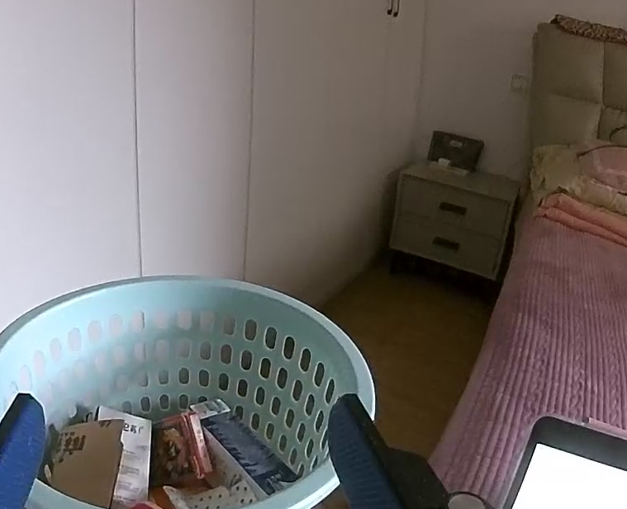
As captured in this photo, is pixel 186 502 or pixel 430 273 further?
pixel 430 273

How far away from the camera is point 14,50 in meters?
0.557

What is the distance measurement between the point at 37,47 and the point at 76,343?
1.508ft

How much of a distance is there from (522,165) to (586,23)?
0.722m

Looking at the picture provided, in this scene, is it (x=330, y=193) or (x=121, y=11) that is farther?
(x=330, y=193)

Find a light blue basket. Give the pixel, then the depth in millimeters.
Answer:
(59, 347), 370 millimeters

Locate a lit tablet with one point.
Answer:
[620, 504]

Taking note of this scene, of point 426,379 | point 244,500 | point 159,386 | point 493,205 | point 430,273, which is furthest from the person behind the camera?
point 430,273

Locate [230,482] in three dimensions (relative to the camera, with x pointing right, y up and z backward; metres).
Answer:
(-0.062, -0.189, -0.390)

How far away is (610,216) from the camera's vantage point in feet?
4.281

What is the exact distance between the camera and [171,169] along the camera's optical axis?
37.02 inches

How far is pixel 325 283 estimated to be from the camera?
1823 mm

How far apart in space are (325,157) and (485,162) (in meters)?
1.052

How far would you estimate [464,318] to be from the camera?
6.164 feet

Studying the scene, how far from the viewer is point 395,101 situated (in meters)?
1.995

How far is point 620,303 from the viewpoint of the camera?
36.63 inches

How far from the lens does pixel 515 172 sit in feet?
7.198

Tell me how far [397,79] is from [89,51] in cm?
151.5

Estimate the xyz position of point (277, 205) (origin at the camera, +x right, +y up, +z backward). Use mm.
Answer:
(-93, 132, -1360)
